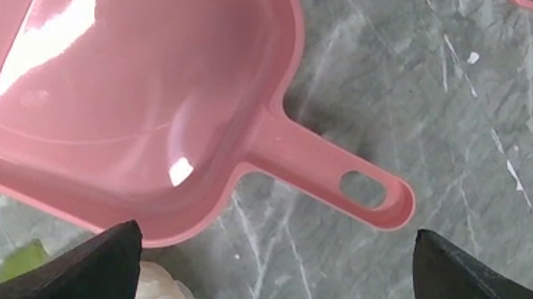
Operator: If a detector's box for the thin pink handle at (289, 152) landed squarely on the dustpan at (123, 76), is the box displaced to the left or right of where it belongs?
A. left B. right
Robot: A
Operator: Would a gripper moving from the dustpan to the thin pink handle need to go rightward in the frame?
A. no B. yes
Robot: B
